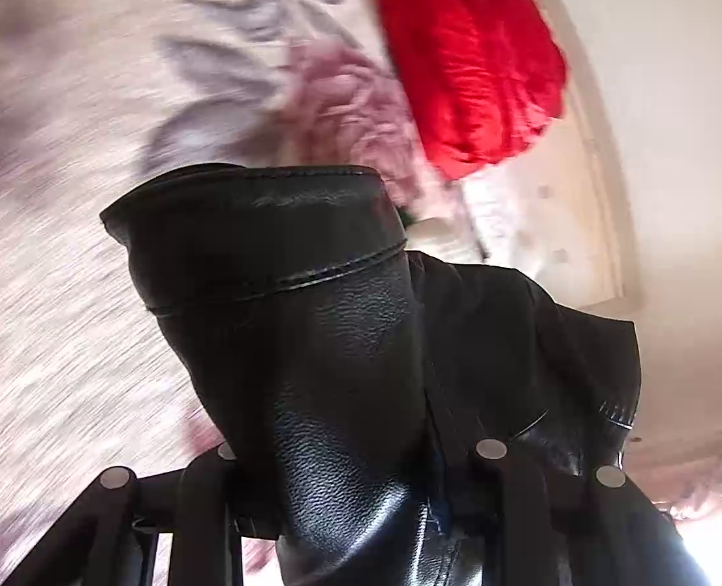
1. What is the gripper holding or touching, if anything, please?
The gripper appears to be holding a black, leather-like item with stitched seams.
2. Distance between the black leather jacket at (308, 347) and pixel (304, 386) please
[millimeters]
8 mm
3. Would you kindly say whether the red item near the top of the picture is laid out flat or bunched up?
The red item is bunched up and wrinkled.
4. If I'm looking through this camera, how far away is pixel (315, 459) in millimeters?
77 mm
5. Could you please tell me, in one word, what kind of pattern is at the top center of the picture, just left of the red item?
Floral
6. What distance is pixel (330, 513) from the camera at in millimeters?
77 mm
